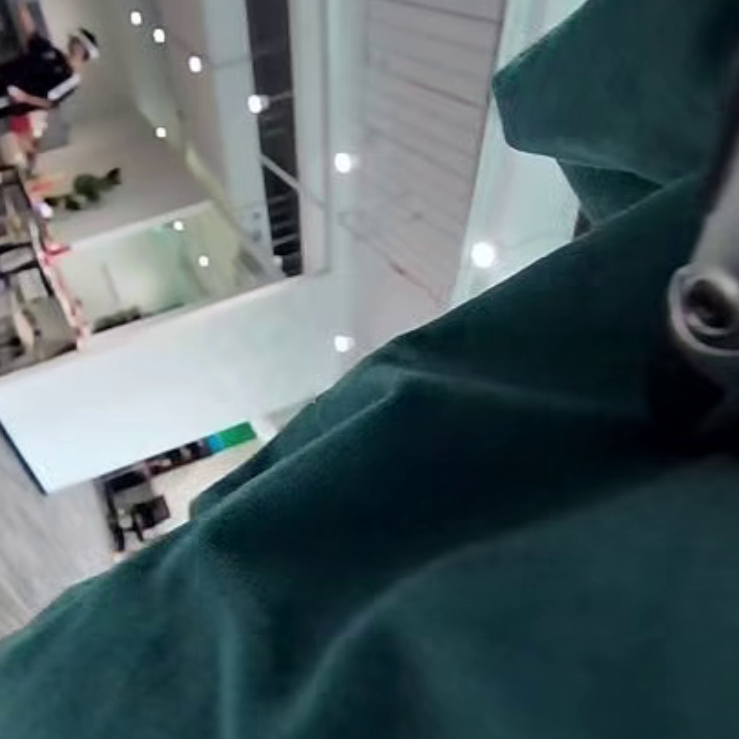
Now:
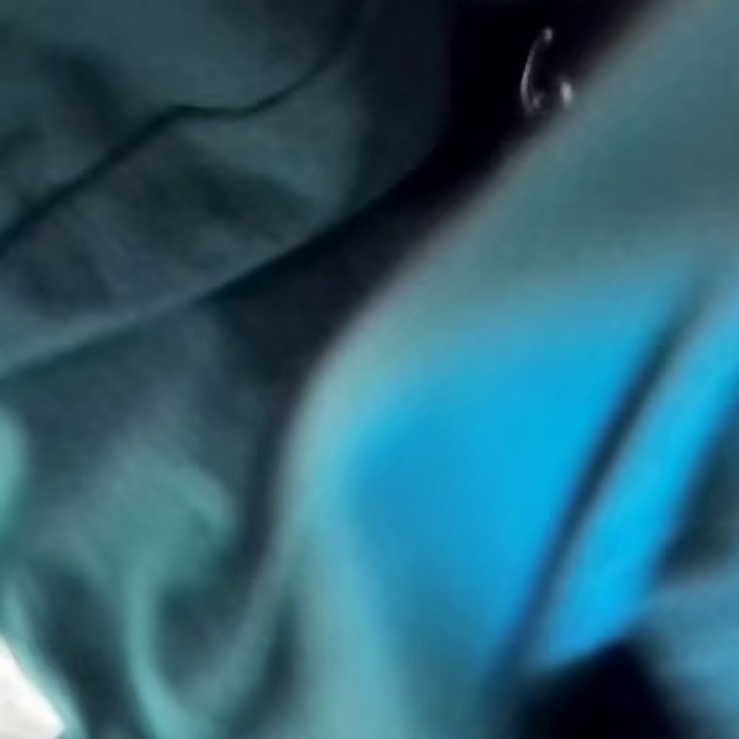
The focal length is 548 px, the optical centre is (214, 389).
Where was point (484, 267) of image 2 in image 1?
out of view
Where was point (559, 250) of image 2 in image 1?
out of view
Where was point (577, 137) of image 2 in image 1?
out of view
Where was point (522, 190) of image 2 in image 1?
out of view
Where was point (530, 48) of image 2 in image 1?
out of view
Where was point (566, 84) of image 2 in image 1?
out of view
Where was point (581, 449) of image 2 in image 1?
out of view
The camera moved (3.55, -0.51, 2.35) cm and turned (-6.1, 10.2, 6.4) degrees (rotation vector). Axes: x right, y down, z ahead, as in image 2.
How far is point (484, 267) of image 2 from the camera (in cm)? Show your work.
Same point in image 1: out of view, so can't triangulate
Depth ≈ 5.9 cm
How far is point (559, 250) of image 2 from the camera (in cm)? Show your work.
Same point in image 1: out of view, so can't triangulate
Depth ≈ 6.7 cm
